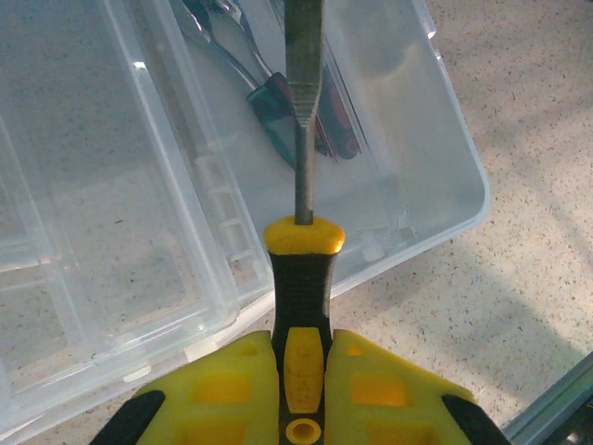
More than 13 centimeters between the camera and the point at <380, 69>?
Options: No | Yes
Yes
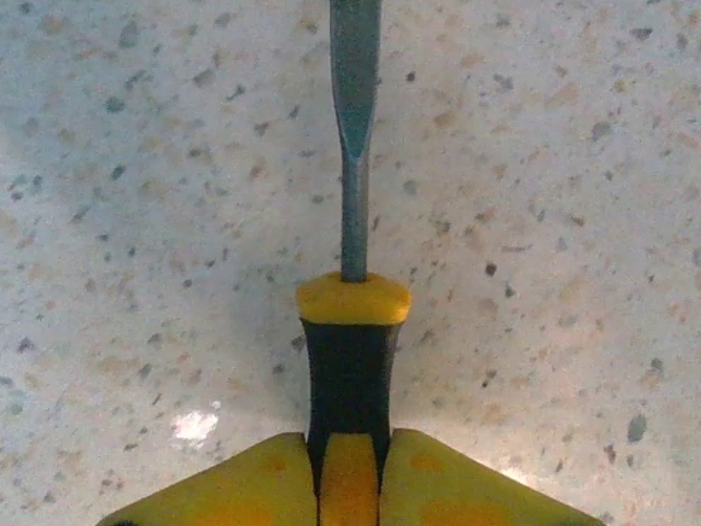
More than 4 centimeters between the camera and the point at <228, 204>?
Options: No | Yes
Yes
